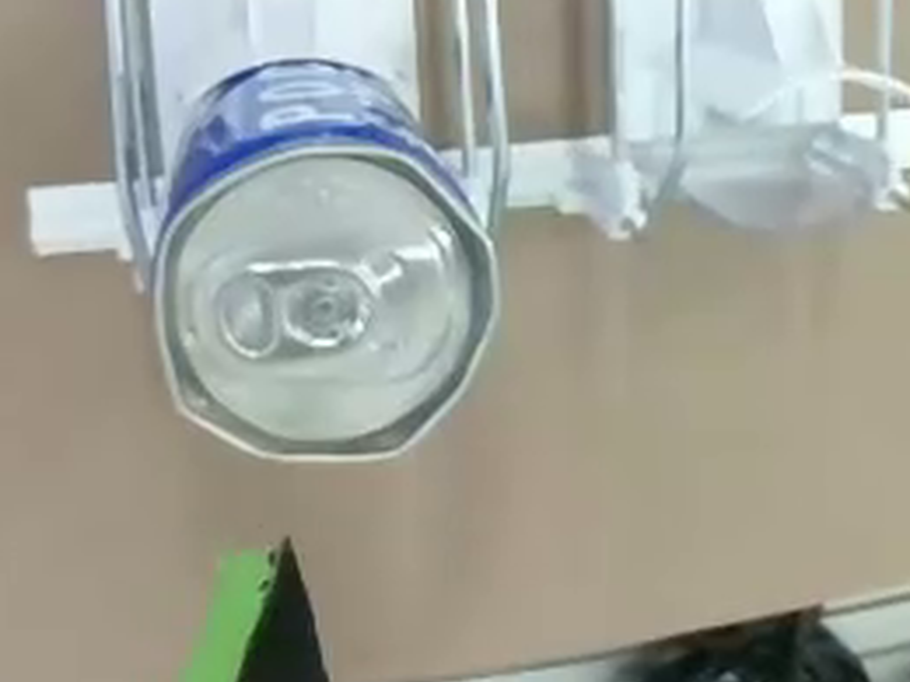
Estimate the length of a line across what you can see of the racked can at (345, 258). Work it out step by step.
True size ≈ 5.0 cm
Edge pixels: (159, 258), (495, 258)
Size in pixels = 495 - 159 = 336 px
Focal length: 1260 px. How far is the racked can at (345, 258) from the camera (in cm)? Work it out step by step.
Distance = focal length × true size / size in pixels = 1260 × 5.0 / 336 = 18.8 cm
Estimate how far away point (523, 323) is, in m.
0.344
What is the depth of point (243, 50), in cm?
29.7
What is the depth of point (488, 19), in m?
0.317
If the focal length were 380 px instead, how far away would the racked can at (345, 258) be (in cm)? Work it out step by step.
Distance = focal length × true size / size in pixels = 380 × 5.0 / 336 = 5.7 cm
